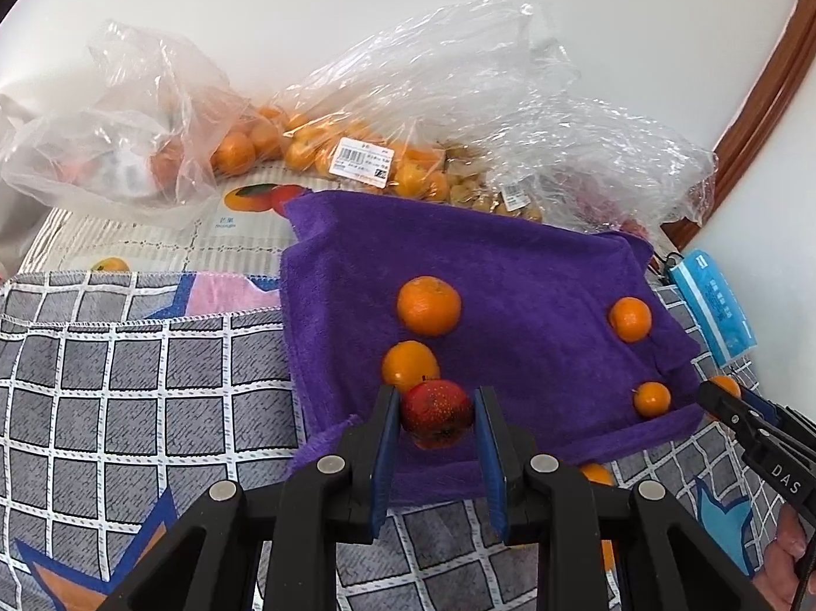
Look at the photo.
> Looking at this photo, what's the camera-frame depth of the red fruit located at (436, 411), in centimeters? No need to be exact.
roughly 11 centimeters
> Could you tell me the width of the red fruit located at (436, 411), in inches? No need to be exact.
roughly 1 inch
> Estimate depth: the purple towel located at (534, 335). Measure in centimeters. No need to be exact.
roughly 27 centimeters
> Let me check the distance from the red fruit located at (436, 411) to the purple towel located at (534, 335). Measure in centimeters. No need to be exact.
roughly 18 centimeters
